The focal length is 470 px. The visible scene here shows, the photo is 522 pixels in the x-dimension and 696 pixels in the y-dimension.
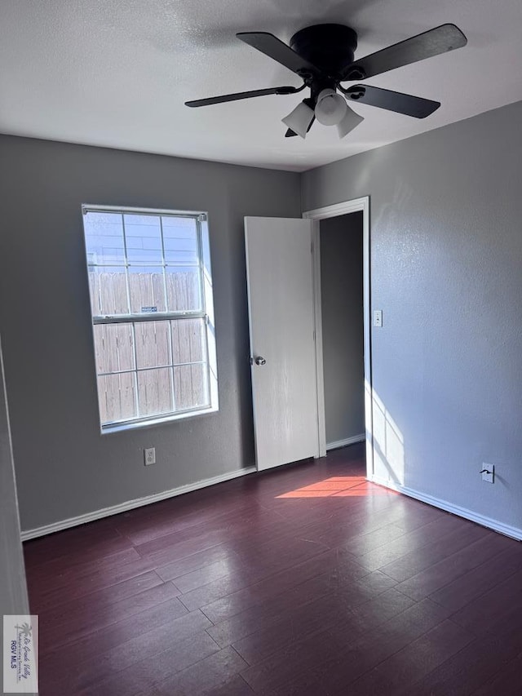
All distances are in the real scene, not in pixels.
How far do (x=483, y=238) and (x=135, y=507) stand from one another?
2.84 metres

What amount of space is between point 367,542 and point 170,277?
220 cm

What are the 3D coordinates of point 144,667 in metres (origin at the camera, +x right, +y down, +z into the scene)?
(-0.46, 1.27, 1.89)

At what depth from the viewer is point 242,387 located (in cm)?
383

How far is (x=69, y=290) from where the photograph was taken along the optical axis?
9.82 ft

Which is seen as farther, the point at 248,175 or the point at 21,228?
the point at 248,175

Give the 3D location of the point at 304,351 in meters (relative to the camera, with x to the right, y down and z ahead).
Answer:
(0.37, 0.03, 4.02)

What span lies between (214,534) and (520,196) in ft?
8.59

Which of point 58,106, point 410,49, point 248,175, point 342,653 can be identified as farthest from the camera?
point 248,175

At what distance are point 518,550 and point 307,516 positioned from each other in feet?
3.98

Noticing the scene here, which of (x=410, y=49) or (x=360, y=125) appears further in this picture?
(x=360, y=125)

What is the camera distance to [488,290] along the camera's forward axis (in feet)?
9.00

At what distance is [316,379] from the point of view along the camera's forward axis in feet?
13.5

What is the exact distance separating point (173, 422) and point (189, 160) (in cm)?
190

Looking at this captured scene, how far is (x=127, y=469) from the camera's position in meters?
3.29

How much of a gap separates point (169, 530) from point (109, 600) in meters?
0.68

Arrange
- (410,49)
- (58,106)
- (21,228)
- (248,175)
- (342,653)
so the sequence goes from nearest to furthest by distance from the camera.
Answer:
(410,49), (342,653), (58,106), (21,228), (248,175)

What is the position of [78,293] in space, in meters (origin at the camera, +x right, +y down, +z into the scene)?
(-1.16, -0.35, 3.03)

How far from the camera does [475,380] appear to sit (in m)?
2.86

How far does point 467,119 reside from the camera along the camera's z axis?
9.04 ft

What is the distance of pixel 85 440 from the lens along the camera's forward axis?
3.11 metres

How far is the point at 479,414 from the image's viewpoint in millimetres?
2863

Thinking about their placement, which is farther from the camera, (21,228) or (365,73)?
(21,228)
